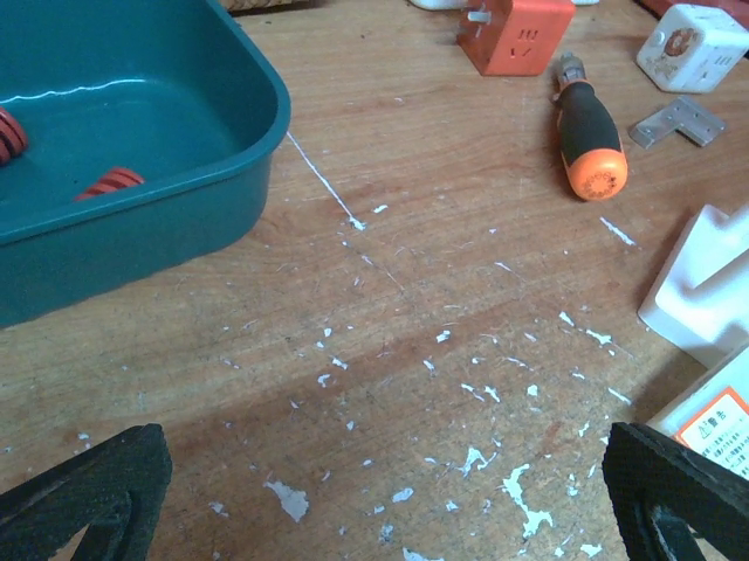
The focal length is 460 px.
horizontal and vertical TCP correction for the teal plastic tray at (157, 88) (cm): left: 13.8, up: 6.2
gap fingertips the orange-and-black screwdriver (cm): 24.7
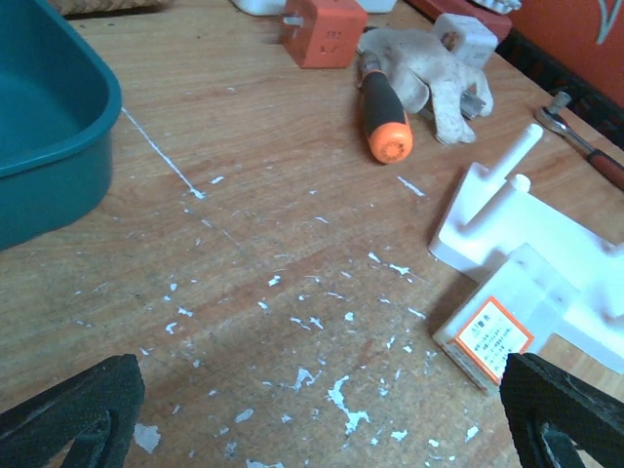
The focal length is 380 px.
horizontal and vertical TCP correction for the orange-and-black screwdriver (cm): right: 5.0, up: 2.4
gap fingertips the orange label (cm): 16.4
